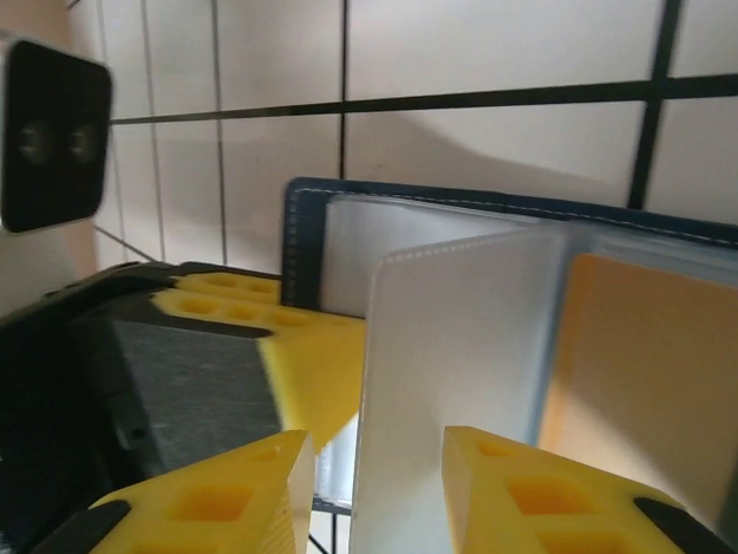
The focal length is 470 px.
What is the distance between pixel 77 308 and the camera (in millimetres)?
117

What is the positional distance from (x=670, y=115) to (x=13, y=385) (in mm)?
146

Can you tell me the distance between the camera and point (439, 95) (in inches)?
5.21

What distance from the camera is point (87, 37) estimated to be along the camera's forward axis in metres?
0.39

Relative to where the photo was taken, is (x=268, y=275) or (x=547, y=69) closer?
(x=547, y=69)

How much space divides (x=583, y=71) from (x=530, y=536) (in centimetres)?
9.4

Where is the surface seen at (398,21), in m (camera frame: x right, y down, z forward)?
(0.009, -0.076, 0.139)

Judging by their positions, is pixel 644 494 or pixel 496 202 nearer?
pixel 644 494

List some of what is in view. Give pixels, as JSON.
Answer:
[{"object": "floppy clear sleeve", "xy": [451, 346]}]

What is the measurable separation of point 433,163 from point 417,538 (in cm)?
9.9

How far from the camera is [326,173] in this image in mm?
176

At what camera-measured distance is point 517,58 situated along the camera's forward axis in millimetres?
113

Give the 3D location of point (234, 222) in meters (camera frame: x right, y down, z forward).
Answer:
(-0.069, -0.028, 0.240)

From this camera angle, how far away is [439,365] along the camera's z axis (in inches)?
3.92

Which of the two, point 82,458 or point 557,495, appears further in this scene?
point 82,458

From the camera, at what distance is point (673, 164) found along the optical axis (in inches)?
3.64

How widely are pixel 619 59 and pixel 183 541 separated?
11.6cm

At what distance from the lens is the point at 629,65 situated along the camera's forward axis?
9.5 cm
